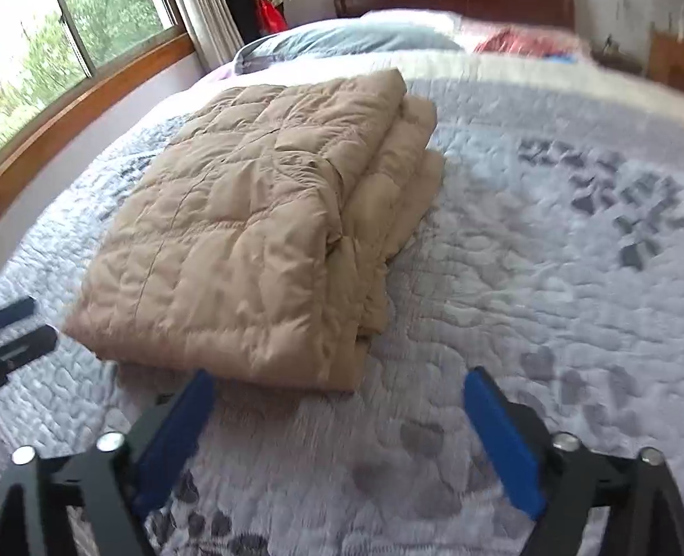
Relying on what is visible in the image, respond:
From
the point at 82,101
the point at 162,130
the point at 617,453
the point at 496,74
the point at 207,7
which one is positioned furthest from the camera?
the point at 207,7

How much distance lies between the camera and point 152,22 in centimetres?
137.8

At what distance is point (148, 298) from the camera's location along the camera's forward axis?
0.628ft

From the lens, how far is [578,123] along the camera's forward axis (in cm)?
32.1

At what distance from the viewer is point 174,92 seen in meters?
1.536

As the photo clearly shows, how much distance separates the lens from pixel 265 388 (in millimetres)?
205

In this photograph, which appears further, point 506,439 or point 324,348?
point 324,348

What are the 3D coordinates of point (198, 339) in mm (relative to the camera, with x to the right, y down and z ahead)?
(-75, 32, 170)

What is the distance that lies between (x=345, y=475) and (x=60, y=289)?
41.5 centimetres

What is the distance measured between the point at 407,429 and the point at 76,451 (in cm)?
26.0

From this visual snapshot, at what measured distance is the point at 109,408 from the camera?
215 mm

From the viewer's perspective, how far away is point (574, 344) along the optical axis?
17.1 cm

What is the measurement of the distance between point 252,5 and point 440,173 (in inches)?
91.28

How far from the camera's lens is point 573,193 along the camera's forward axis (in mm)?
255

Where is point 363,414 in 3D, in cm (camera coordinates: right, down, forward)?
(1.2, 7.6, 18.3)

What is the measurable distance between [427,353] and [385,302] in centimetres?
4.1

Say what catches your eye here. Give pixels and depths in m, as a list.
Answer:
- jacket (271, 226): 0.193 m
- bedspread (592, 278): 0.203 m

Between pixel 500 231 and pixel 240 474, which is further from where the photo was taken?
pixel 500 231
